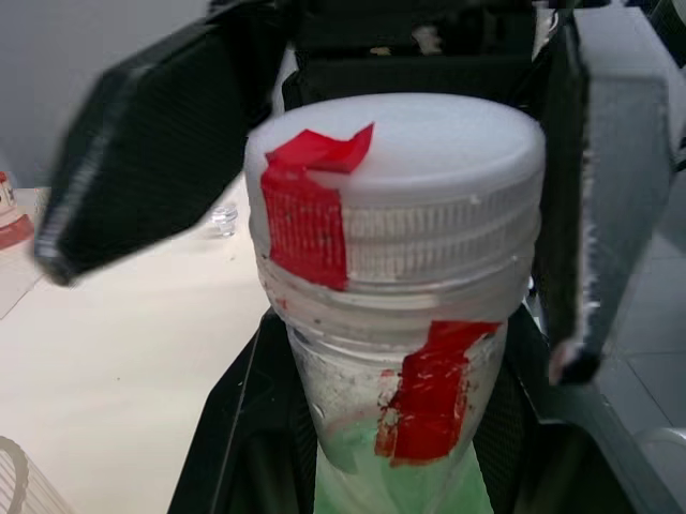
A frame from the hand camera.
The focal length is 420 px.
<question>The surface at (18, 487) — depth?
A. 214 millimetres
B. 606 millimetres
C. 127 millimetres
D. 360 millimetres</question>
<answer>C.</answer>
<question>Guess how far the surface at (324, 346) is from the lens.
A. 57 millimetres
B. 82 millimetres</question>
<answer>A.</answer>
<question>Could you estimate how far the surface at (35, 303) is from the camera?
A. 370 millimetres
B. 199 millimetres</question>
<answer>A.</answer>
